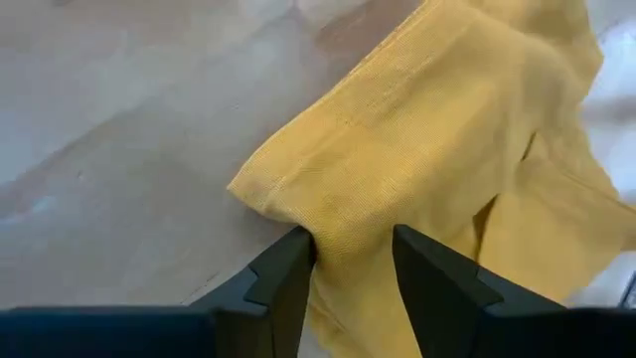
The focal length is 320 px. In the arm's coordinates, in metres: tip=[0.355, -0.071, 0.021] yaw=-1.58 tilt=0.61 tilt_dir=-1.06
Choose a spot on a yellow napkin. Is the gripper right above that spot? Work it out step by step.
Yellow napkin: at (427, 170)
Where the gripper would land: (348, 237)
Offset right in the picture ~ 0.037 m
Offset up in the picture ~ 0.022 m
Picture right, in the arm's axes = (cos(yaw), sin(yaw)) = (cos(-1.58), sin(-1.58)) = (-0.009, -1.000)
Picture up, in the arm's axes = (-sin(yaw), cos(yaw)) = (1.000, -0.009)
Move = offset right * picture right + offset up * picture up = 0.037 * (-0.009, -1.000) + 0.022 * (1.000, -0.009) = (0.022, -0.037) m
New position = tip + move = (0.355, -0.071) + (0.022, -0.037) = (0.377, -0.108) m
Distance to move = sqrt(0.022**2 + (-0.037)**2) = 0.043 m
Lined up (within 0.02 m)? 0.043 >= 0.02, so no
